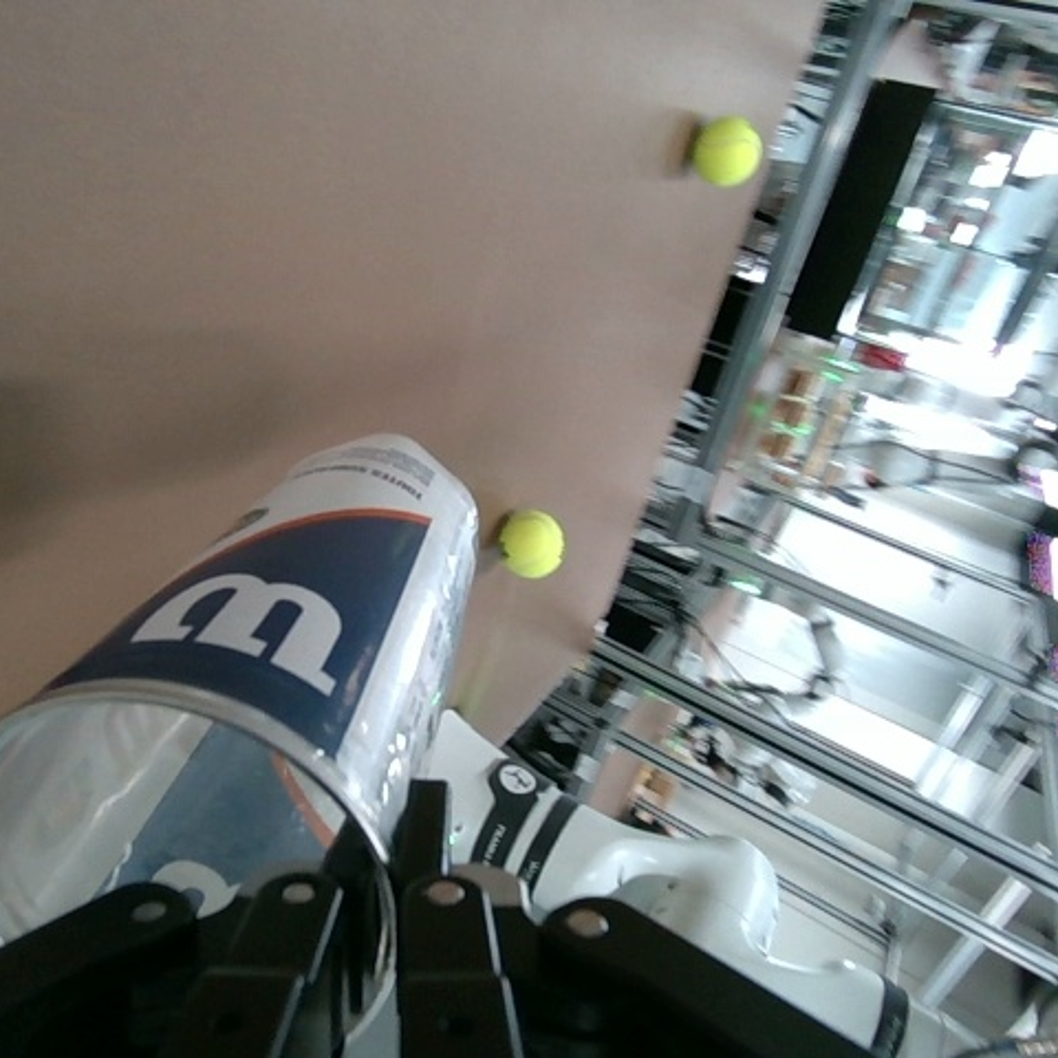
[INFO] the ball located at (x=530, y=538) aperture needed (millimetres): 63
[INFO] more remote of the can located at (x=256, y=710) and the ball located at (x=530, y=538): ball
